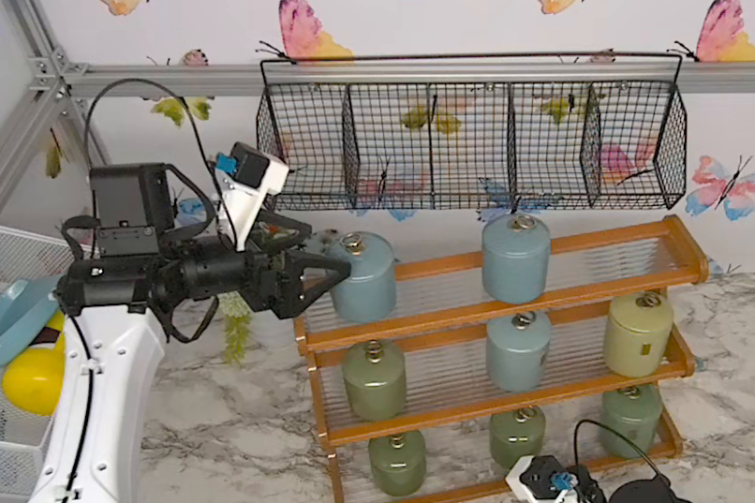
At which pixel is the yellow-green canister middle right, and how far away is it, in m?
(637, 333), 0.871 m
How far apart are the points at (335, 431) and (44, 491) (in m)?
0.41
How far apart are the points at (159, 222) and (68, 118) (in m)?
0.49
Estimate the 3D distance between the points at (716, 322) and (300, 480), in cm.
72.5
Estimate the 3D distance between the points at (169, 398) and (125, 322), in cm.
59.6
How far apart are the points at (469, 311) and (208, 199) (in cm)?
30.7
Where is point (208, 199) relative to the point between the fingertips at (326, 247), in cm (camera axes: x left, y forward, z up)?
9.0, -9.9, 3.0
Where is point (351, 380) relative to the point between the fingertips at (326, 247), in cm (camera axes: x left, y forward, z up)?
-1.3, 9.3, -14.4
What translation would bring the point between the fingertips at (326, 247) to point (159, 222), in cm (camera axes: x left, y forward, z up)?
12.6, -12.0, 0.4
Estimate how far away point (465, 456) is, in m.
1.02
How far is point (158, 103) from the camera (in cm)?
100.3
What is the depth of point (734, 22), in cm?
92.3
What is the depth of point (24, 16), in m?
0.87
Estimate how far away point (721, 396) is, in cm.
109.3
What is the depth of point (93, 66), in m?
0.95
